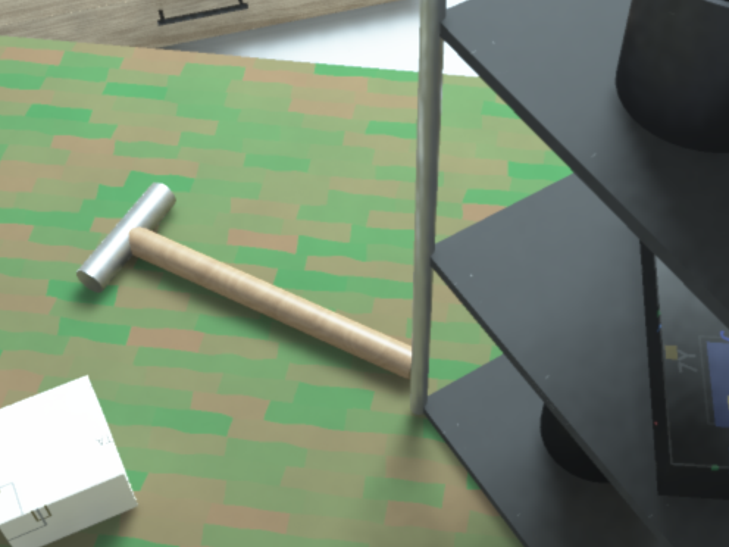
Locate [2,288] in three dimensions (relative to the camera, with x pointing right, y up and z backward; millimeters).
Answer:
(-310, -13, -969)

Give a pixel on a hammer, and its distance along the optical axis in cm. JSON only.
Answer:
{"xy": [231, 284], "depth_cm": 93.8}

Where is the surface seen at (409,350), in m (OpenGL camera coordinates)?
(0.035, -0.061, -0.893)

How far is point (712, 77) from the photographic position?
1.580ft

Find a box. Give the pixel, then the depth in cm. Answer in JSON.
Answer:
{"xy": [50, 466], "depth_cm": 80.5}

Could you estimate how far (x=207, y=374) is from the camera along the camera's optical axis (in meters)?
0.914

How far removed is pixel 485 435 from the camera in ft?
2.834

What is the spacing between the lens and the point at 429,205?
2.246 feet

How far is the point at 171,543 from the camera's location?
32.55 inches

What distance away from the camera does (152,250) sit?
37.87 inches

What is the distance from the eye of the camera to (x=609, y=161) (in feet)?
1.686

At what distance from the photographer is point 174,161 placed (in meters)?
1.054
